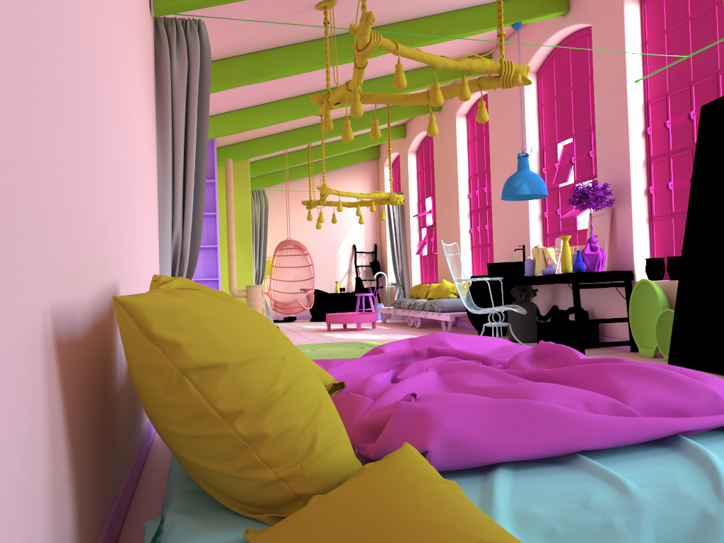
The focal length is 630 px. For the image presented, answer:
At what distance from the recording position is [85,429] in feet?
5.14

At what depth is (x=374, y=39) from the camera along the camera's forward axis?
14.1 ft

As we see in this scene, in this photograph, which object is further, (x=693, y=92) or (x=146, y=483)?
(x=693, y=92)

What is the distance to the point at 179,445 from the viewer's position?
4.79ft

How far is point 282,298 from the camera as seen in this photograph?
14.6 m

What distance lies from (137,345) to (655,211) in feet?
20.0

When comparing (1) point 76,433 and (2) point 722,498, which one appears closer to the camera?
(1) point 76,433

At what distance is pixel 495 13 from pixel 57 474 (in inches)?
275

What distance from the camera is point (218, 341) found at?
55.0 inches

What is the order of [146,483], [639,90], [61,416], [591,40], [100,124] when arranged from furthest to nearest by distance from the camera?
[591,40] → [639,90] → [146,483] → [100,124] → [61,416]

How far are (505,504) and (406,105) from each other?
179 inches

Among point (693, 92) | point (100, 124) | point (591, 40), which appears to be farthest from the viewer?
point (591, 40)

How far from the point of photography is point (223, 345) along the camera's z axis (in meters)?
1.41

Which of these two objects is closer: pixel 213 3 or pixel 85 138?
pixel 85 138

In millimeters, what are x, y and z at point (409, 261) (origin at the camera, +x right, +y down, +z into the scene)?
(991, -354, 13216)

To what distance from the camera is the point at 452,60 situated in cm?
474

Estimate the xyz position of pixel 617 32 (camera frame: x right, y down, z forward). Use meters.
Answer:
(2.62, -2.53, 6.43)

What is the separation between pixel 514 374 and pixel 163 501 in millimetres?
1363

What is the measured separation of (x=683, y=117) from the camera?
589cm

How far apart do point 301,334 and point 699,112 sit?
6.45 meters

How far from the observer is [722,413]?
6.97ft

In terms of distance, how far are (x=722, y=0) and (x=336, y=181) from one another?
33.8 ft

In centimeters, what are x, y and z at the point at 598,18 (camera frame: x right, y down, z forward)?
(254, -279, 673)
